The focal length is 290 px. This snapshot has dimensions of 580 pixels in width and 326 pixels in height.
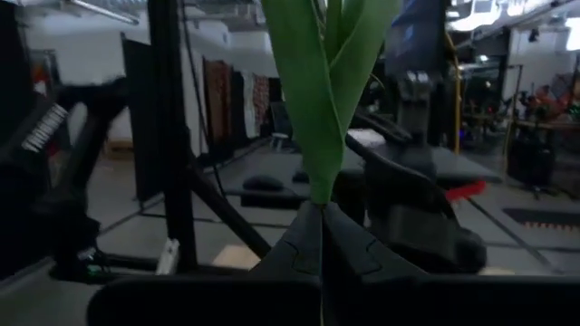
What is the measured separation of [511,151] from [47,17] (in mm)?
6411

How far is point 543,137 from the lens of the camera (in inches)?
151.72

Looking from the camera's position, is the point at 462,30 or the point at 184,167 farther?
the point at 462,30

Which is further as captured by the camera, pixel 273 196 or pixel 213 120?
pixel 213 120

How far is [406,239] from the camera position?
214 mm

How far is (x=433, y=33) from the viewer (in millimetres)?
707

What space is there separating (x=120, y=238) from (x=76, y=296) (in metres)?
0.70

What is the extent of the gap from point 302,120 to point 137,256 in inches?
24.13

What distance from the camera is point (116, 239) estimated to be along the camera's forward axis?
241.8 centimetres

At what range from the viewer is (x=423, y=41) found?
0.76 metres

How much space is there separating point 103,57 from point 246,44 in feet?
6.64

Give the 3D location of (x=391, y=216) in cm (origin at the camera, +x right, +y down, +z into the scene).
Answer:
(7.9, 4.2, 23.4)

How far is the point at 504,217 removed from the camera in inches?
107.78

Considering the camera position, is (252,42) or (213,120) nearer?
(213,120)

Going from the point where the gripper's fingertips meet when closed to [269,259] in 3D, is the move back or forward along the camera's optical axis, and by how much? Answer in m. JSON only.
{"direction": "back", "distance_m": 0.045}

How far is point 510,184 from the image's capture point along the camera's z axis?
370.7cm

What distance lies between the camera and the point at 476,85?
456.0cm

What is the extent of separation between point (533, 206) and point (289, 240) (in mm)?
3845

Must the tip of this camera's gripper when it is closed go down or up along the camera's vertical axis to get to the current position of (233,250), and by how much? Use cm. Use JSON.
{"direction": "down", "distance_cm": 16.8}

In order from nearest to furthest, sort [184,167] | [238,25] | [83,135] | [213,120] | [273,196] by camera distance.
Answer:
1. [184,167]
2. [83,135]
3. [273,196]
4. [213,120]
5. [238,25]

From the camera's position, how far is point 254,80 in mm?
4776

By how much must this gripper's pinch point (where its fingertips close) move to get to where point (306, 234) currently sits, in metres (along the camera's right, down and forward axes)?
(-0.007, 0.000, -0.033)

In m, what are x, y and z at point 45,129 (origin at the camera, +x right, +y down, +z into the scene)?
(-0.427, -0.060, 0.502)

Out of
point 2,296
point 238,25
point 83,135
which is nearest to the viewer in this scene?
point 83,135

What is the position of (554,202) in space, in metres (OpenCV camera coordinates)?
(2.777, 0.398, 3.089)

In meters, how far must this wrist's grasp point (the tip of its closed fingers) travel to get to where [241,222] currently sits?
0.38
